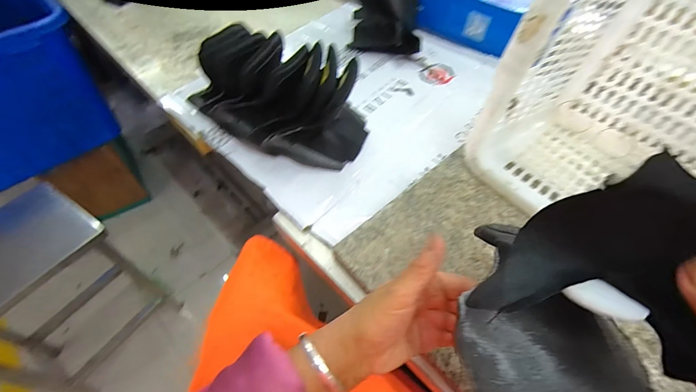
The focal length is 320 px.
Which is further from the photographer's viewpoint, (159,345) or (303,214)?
(159,345)

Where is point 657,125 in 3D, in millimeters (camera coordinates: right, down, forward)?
(457, -104, 465)

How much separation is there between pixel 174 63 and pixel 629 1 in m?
0.765

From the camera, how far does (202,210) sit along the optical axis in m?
1.260

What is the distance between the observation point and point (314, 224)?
0.442 m

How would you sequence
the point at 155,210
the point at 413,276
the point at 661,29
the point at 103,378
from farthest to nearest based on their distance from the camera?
1. the point at 155,210
2. the point at 103,378
3. the point at 661,29
4. the point at 413,276

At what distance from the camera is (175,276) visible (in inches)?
42.64

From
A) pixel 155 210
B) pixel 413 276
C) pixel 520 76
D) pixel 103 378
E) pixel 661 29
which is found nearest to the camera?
pixel 413 276

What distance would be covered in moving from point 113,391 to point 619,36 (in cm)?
142.0

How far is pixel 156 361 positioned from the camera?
987mm

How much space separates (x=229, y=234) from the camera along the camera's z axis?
48.57 inches

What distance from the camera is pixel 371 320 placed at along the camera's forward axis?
0.226m

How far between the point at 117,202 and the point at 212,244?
360 millimetres

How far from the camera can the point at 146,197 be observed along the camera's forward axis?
4.136 ft

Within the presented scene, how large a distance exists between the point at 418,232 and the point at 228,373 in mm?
263

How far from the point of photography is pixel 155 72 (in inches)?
24.47

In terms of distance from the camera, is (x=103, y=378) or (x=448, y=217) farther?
(x=103, y=378)

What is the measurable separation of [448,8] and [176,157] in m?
1.240

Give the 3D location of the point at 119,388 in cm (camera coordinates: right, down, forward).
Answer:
(-67.6, 56.9, 93.3)

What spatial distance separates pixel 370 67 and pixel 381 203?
0.317 metres

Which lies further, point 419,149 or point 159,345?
point 159,345

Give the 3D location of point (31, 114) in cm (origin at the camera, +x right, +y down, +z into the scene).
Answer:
(-91.0, -23.4, 90.8)

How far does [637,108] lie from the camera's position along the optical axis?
472 mm
